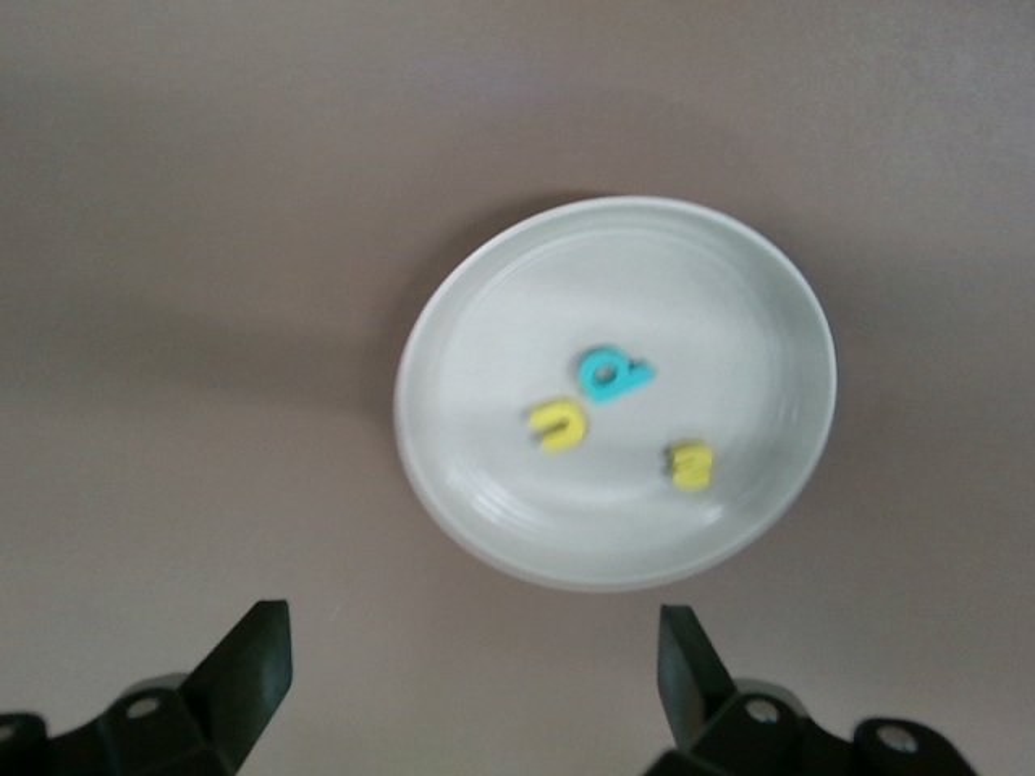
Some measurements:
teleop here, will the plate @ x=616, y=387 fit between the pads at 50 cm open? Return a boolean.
True
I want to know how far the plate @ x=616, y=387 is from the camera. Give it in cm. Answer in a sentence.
The plate @ x=616, y=387 sits 29.6 cm from the camera.
